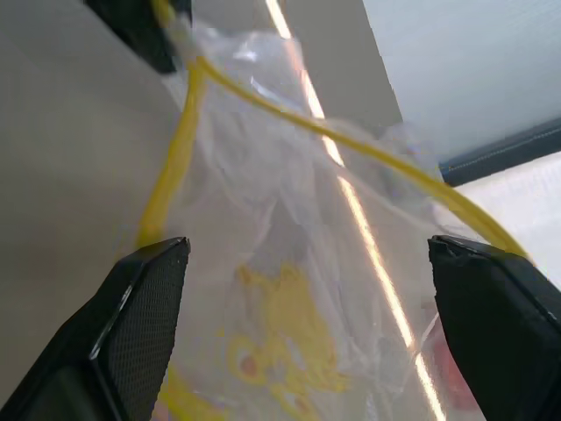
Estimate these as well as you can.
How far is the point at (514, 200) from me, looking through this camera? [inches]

I'd say 31.3 in.

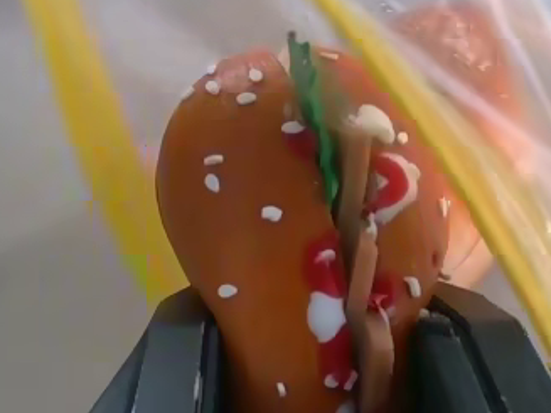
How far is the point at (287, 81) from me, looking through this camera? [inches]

I'd say 3.3 in.

